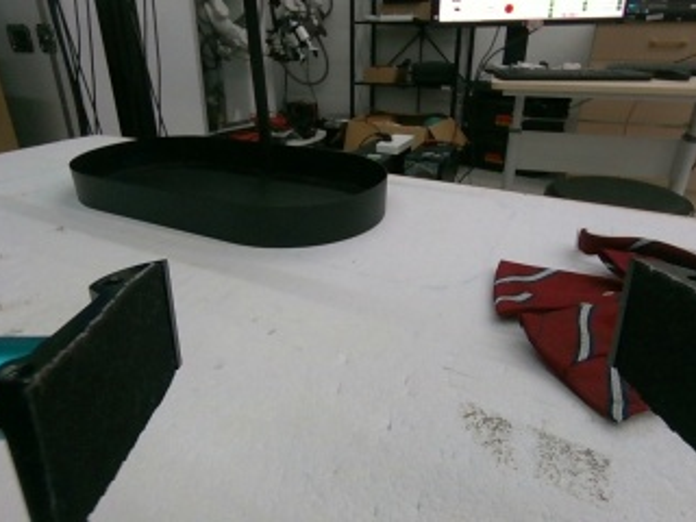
(1) Which is more close to camera, the spot at pixel (259, 259) or the spot at pixel (235, 40)?
Solution: The spot at pixel (259, 259).
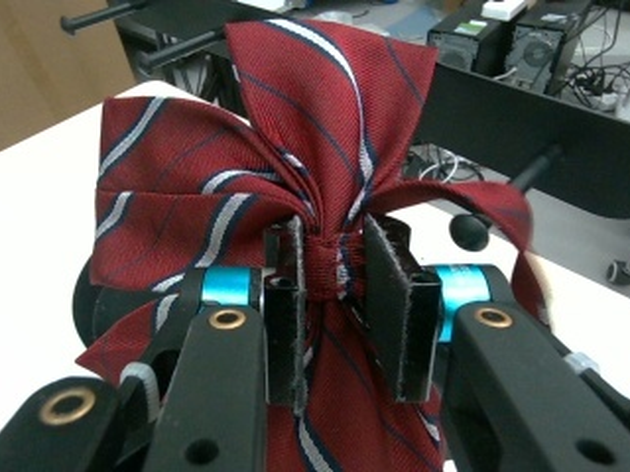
(2) Which is more close to camera, the spot at pixel (93, 297) or the spot at pixel (351, 183)?
Solution: The spot at pixel (351, 183).
